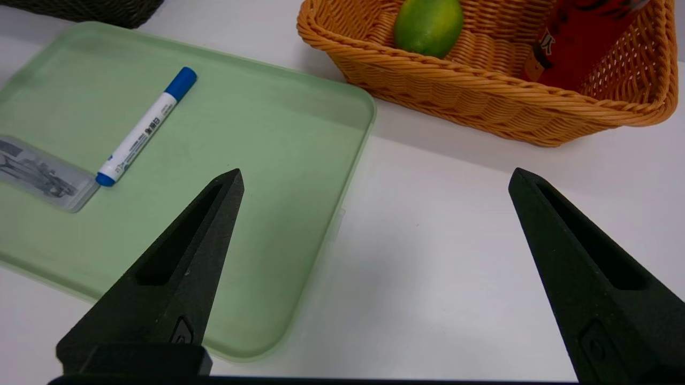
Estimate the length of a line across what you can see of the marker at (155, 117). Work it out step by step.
Real size ≈ 14.4 cm
Edge pixels: (100, 184), (193, 71)
Size in the image = √((193 - 100)² + (184 - 71)²) = 146 px
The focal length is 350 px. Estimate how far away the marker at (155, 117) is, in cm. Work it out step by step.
Depth = focal length · real size / size in the image = 350 · 14.4 / 146 = 34.5 cm
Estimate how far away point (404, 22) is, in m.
0.320
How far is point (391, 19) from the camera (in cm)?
40.1
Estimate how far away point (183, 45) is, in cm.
38.4
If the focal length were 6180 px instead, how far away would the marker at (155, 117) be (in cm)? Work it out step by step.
Depth = focal length · real size / size in the image = 6180 · 14.4 / 146 = 609.5 cm
